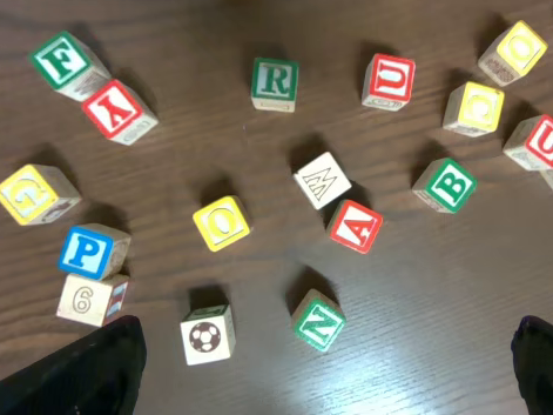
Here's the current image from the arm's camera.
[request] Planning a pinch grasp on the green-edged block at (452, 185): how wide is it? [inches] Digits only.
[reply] 1.2
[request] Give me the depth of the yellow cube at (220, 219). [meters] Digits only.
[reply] 0.259
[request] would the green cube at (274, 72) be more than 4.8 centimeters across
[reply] No
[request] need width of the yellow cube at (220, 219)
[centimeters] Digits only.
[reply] 3.2
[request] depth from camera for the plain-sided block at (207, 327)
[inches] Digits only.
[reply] 10.2
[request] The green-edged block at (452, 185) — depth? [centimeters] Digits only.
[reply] 27.3
